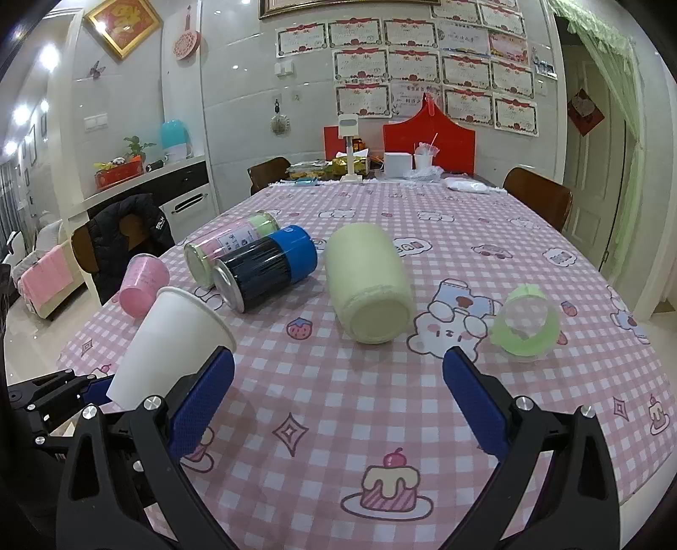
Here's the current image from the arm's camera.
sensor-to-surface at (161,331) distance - 129 mm
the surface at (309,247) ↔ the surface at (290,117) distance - 1222 mm
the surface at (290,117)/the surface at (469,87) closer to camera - the surface at (469,87)
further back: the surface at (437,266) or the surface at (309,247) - the surface at (437,266)
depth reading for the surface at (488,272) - 311 mm
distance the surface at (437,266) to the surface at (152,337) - 326 mm
